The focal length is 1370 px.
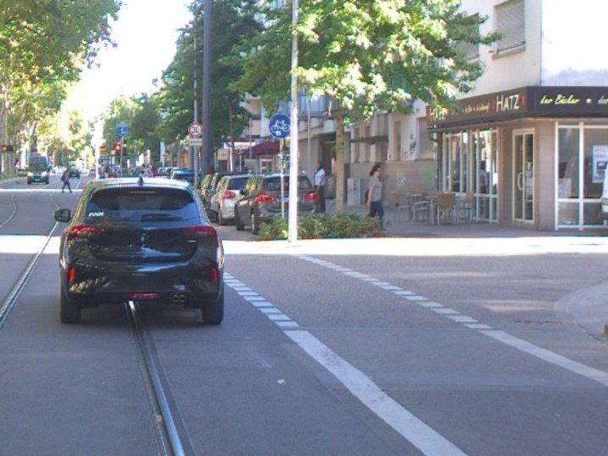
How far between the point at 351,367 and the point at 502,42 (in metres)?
27.9

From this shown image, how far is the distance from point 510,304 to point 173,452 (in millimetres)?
9405

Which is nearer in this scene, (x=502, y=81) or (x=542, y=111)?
(x=542, y=111)

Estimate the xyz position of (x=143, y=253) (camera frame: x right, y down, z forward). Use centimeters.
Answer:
(-156, 24, 1324)

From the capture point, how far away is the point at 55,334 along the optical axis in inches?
510

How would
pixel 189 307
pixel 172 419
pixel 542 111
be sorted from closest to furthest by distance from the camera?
pixel 172 419 → pixel 189 307 → pixel 542 111

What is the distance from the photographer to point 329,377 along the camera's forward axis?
10.7m

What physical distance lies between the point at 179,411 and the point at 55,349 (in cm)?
325

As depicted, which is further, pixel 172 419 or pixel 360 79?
pixel 360 79

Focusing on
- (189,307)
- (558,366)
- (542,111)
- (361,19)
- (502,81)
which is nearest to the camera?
(558,366)

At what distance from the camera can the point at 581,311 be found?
16.1 m

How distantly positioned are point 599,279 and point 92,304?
9482 mm

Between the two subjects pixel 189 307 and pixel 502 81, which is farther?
pixel 502 81

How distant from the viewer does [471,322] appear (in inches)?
584

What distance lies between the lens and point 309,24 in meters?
31.7

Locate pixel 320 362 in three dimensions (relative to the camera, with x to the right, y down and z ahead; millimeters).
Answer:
(127, 1069, 11604)

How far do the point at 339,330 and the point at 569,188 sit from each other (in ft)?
75.1

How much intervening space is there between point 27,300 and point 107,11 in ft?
210

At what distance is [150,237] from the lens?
13.3 meters

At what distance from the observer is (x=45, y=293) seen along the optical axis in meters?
17.4

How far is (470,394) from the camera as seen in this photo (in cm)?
1021

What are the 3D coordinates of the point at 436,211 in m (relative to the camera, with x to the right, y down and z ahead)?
(3.64, -0.45, 38.90)

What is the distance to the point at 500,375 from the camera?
11.1 metres
